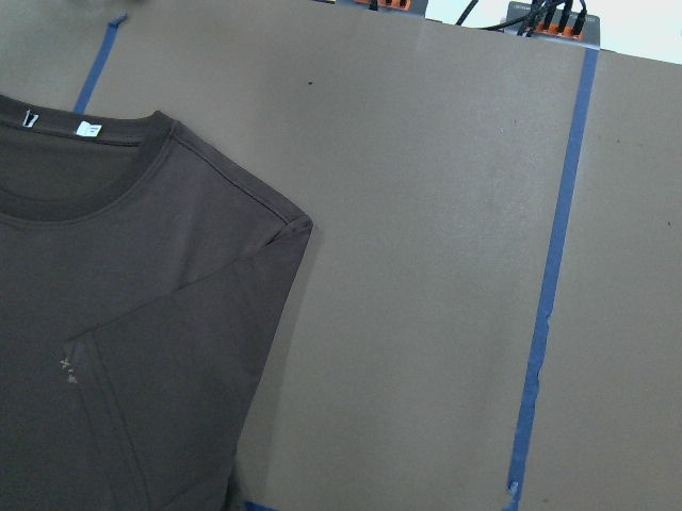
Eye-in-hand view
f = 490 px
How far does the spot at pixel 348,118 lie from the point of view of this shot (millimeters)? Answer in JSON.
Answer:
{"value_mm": 397}
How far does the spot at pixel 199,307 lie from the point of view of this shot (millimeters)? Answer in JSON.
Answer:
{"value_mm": 367}
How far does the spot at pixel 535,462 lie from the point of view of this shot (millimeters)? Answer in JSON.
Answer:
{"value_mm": 326}
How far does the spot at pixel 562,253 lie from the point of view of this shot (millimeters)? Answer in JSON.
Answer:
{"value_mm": 360}
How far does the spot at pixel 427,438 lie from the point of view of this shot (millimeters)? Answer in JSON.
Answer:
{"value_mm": 335}
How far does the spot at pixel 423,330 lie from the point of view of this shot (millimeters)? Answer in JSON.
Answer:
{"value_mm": 353}
